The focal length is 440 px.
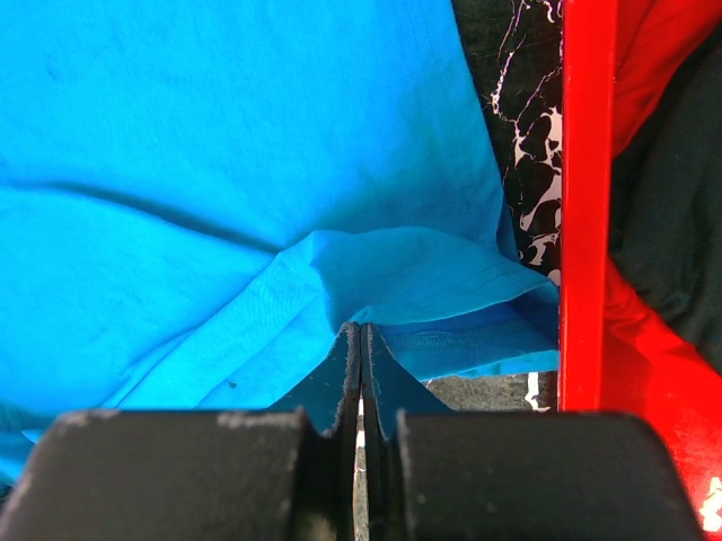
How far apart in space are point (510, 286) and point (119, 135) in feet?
0.83

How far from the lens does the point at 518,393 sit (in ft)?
0.84

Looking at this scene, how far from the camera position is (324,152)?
24.1 centimetres

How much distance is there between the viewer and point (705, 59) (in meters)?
0.14

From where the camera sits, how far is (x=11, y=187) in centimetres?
31.6

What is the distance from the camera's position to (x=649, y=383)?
0.731 ft

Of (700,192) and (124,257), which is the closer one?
(700,192)

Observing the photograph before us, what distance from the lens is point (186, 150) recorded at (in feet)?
0.87

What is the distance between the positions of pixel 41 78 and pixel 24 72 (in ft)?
0.04

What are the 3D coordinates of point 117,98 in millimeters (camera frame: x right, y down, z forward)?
(-152, -108, 268)

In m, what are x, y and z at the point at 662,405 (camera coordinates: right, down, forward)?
(0.154, 0.068, 0.227)

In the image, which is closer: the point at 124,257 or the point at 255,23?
the point at 255,23

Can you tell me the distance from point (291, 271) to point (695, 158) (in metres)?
0.19

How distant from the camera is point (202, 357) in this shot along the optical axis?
0.983 ft

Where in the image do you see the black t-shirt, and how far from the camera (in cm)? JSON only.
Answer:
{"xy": [677, 214], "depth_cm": 14.6}

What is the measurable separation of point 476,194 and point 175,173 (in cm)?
18.2

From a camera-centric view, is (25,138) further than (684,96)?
Yes

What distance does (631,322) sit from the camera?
0.19 metres
